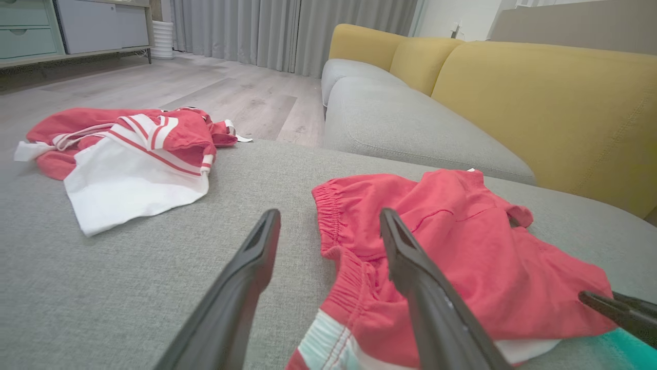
Check whether the distance from the camera to point (148, 238) exceeds 40 cm.

no

Which of point (370, 332) and point (491, 263) is the camera farther from? Tell me briefly.

Of the pair point (370, 332) and point (491, 263), the one farther out is point (491, 263).

How far from the camera would you say point (258, 114) is? Tell me briefly.

From the lens, point (258, 114) is about 167.0 cm away.

